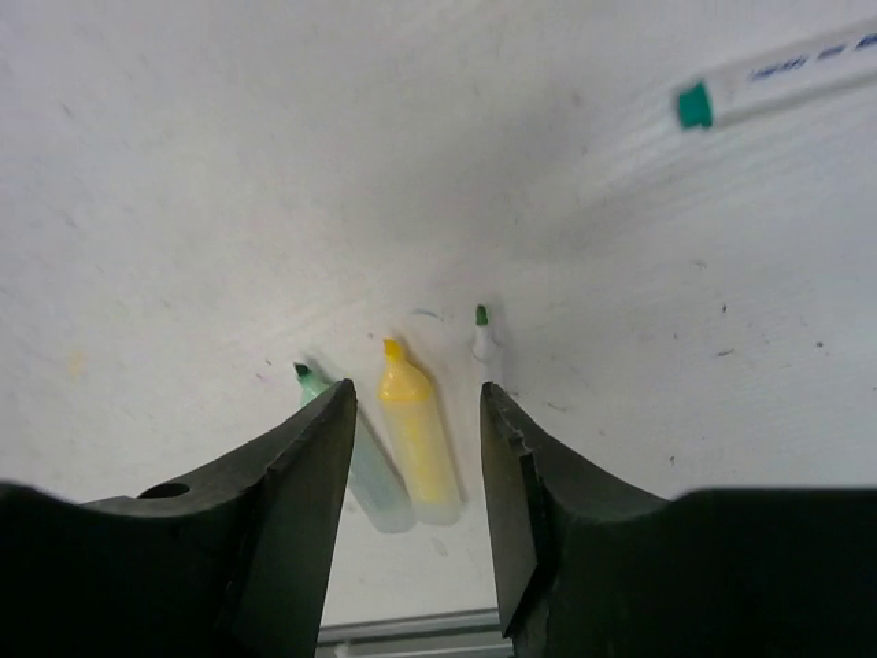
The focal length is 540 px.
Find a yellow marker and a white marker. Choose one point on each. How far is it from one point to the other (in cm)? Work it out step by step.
Yellow marker: at (406, 394), depth ~ 21.4 cm
White marker: at (781, 78), depth ~ 14.1 cm
Offset in the image plane ~ 13.8 cm
Depth offset = 21.4 - 14.1 = 7.3 cm
Distance = sqrt(offset in the image plane**2 + depth offset**2) = sqrt(13.8**2 + 7.3**2) = 15.6 cm
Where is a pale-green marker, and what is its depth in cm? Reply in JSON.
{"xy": [378, 492], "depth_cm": 27.0}
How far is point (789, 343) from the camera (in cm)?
18.1
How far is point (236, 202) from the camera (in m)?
0.196
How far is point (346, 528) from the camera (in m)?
0.294
